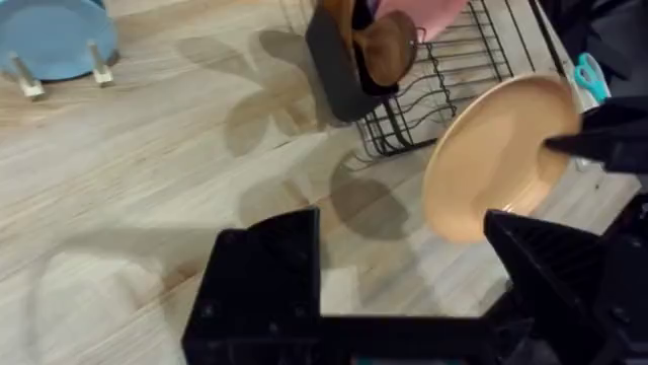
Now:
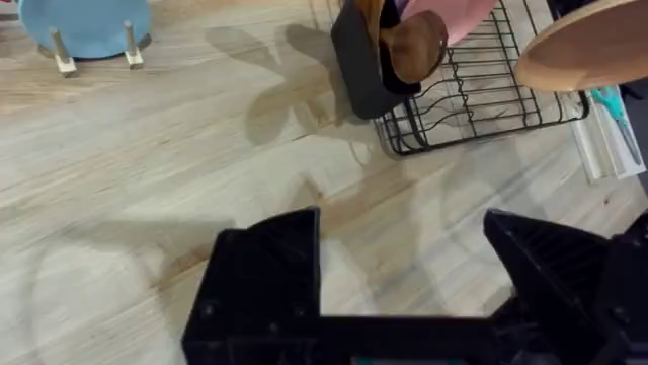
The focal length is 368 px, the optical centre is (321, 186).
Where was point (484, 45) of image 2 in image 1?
[464, 37]
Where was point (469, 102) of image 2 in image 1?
[452, 97]
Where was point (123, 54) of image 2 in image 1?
[91, 73]
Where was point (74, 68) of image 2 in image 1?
[41, 91]
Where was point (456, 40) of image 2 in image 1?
[434, 34]
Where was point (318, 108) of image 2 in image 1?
[298, 114]
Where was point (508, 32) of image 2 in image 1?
[488, 23]
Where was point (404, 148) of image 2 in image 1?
[388, 149]
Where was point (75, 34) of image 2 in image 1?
[39, 57]
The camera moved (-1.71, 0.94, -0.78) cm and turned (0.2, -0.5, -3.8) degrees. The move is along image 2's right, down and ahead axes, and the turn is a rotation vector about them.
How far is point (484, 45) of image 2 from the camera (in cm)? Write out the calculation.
Same point in image 1: (464, 37)
Lens distortion: small
Corrected for the turn = (464, 37) rotated by (-0.2, 0.5, 3.8) degrees = (477, 48)
Parallax in x = 477 − 484 = -7 px, too small to triangulate
Depth ≈ 71.1 cm
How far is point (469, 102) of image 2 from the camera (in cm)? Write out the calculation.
Same point in image 1: (452, 97)
Lens distortion: small
Corrected for the turn = (452, 97) rotated by (-0.2, 0.5, 3.8) degrees = (461, 107)
Parallax in x = 461 − 469 = -8 px, too small to triangulate
Depth ≈ 66.2 cm
